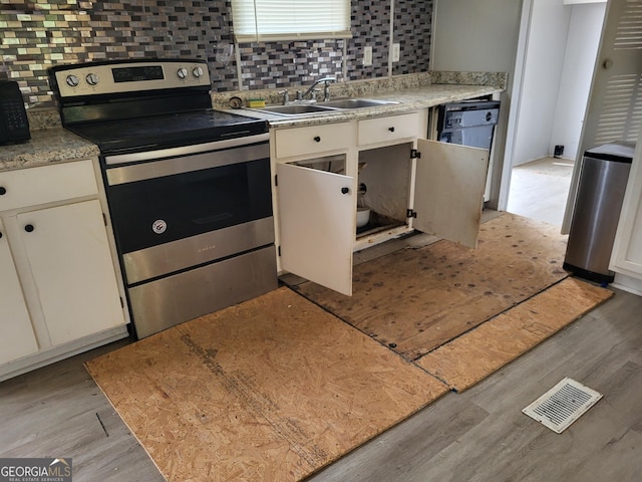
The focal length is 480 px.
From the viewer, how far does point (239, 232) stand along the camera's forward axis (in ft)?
7.84

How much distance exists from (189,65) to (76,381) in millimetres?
1616

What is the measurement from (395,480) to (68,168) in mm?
1617

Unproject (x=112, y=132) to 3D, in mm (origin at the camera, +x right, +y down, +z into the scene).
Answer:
(-908, -475, 2109)

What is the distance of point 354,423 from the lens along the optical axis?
171 cm

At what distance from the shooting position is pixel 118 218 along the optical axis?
201 cm

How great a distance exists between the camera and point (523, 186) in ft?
14.4

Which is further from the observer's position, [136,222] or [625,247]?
[625,247]

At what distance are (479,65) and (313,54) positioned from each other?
129 centimetres

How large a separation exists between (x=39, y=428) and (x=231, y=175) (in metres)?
1.27

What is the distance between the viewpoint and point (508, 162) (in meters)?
3.64

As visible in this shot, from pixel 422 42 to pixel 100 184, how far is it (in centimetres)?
280

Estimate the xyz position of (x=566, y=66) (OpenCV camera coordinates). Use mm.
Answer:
(2528, -1794, 4984)

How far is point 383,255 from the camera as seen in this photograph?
122 inches

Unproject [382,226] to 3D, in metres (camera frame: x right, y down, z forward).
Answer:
(0.41, -0.10, 3.23)

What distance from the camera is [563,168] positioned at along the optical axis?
4957mm

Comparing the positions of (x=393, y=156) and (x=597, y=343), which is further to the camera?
(x=393, y=156)

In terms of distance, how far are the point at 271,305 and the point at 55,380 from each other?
3.31ft

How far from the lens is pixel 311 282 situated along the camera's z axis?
2.76m

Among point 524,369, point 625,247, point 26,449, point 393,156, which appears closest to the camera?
point 26,449

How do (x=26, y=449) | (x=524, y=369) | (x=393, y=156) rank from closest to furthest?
(x=26, y=449), (x=524, y=369), (x=393, y=156)

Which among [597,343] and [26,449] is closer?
[26,449]

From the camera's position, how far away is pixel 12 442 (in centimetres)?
168
